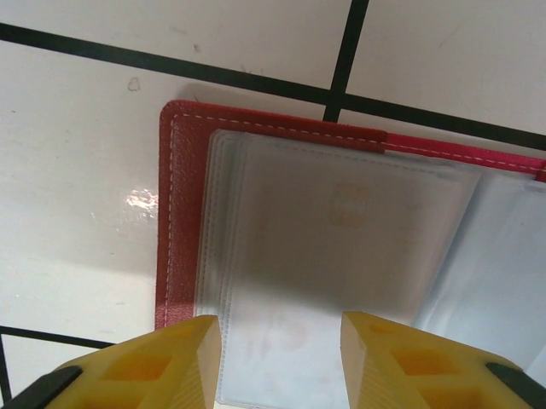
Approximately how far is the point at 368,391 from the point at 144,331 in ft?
0.27

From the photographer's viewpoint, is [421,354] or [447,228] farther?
[447,228]

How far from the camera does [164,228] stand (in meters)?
0.10

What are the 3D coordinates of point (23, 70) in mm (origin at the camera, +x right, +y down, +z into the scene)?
(-64, -35, 85)

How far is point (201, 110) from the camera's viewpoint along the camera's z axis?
8.6 centimetres

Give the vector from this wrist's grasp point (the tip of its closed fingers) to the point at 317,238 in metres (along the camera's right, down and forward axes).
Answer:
(0.010, -0.026, 0.000)

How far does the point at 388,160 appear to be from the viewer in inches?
3.41

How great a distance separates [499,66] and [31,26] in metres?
0.12

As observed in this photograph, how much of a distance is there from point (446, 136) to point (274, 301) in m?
0.07

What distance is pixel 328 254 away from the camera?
0.10 metres

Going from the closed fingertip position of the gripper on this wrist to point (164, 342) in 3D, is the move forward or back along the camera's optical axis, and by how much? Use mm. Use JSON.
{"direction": "back", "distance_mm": 19}

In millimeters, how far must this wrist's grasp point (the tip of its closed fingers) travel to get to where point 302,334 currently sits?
17

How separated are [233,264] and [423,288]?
2.26 inches

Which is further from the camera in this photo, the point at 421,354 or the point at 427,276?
the point at 427,276

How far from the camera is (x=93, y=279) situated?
4.38 inches

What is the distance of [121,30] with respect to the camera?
0.08 meters

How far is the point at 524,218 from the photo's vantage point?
9.1cm

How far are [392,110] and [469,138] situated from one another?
0.90 inches

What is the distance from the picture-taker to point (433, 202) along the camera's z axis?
90 mm

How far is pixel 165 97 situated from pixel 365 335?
7.6 centimetres

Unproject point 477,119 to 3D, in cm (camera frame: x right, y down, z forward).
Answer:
(5.4, -2.3, 8.8)

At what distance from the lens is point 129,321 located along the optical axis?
118mm

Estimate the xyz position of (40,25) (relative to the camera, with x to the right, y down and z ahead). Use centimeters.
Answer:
(-5.7, -4.4, 8.1)

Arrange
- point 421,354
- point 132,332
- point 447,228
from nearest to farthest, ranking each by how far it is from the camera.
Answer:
1. point 421,354
2. point 447,228
3. point 132,332

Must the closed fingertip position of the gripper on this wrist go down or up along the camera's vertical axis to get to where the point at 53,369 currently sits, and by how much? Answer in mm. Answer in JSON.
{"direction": "down", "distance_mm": 28}

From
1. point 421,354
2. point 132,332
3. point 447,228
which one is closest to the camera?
point 421,354
